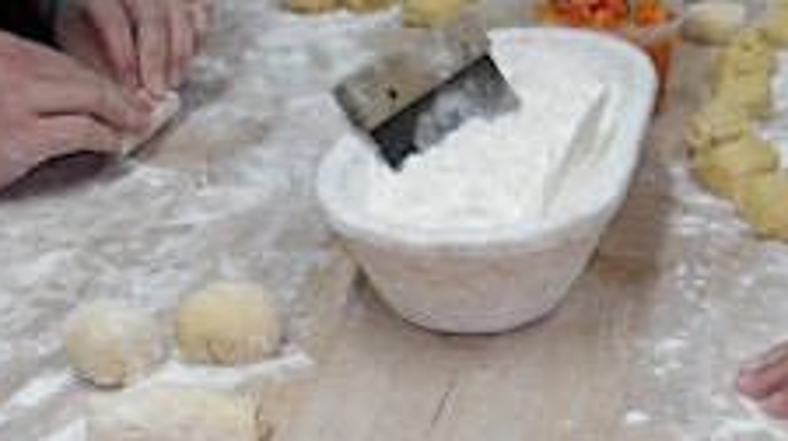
The white ceramic bowl has a depth from the camera of 44 inches.
The real-world width of the white ceramic bowl is close to 7 inches.
